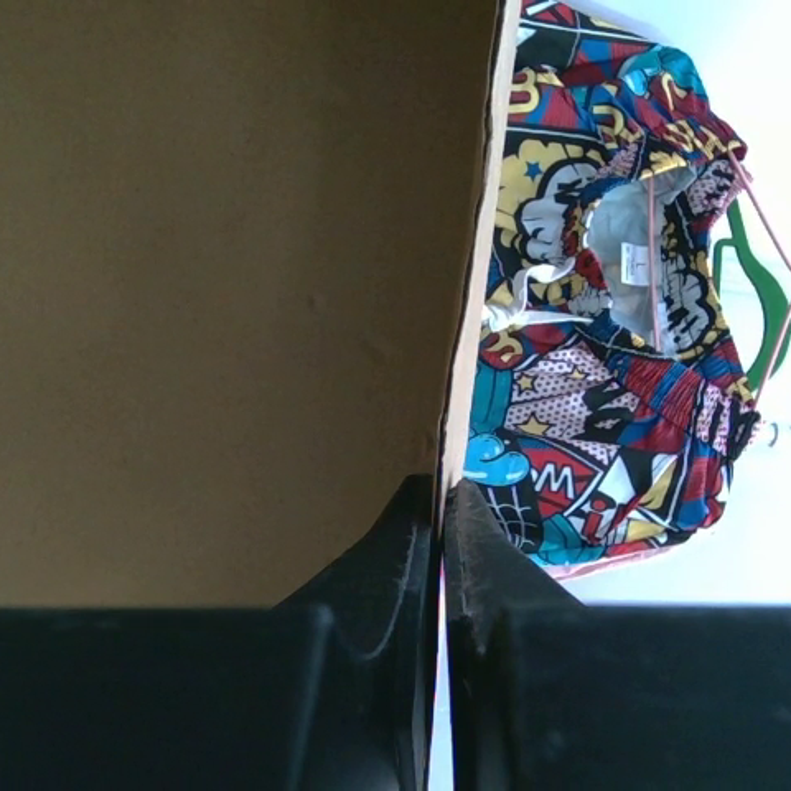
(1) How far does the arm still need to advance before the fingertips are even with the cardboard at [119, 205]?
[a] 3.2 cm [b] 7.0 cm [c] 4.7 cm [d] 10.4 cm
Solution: [b]
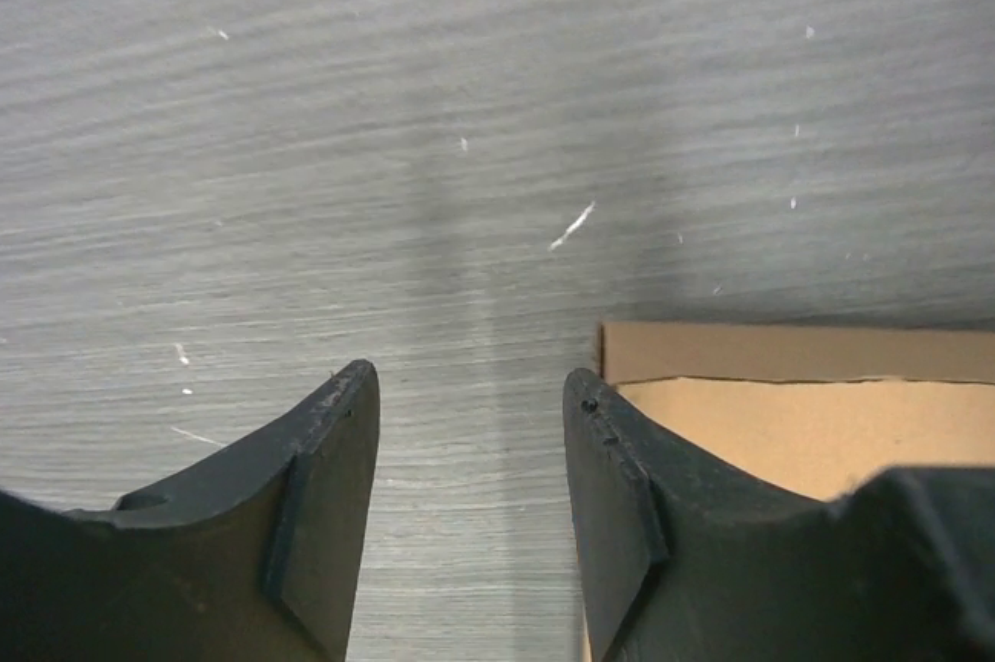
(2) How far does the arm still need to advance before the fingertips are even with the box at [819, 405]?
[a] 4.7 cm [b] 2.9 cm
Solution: [a]
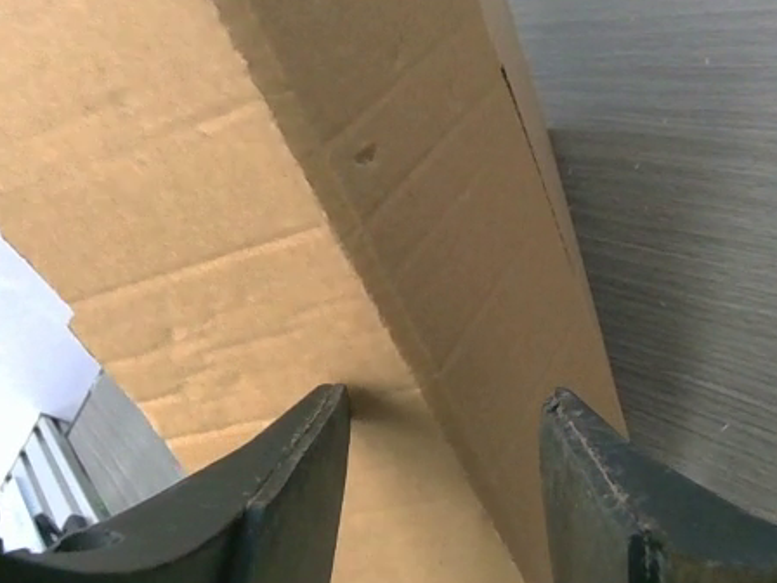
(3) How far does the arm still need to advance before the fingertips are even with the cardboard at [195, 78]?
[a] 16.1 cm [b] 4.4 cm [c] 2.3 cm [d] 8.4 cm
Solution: [c]
